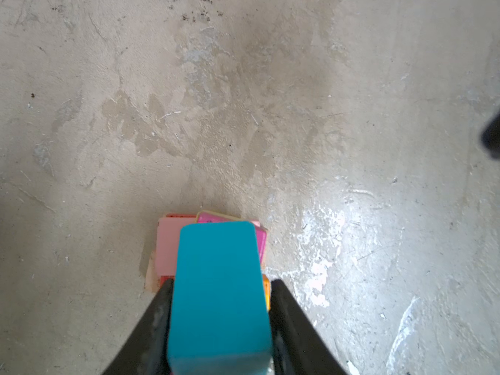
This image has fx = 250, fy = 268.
Give the fingertip-relative position of the teal block @ (217, 292), gripper frame. I need it in mm. No need to be exact.
=> 1 left, then 14 up, then 8 back
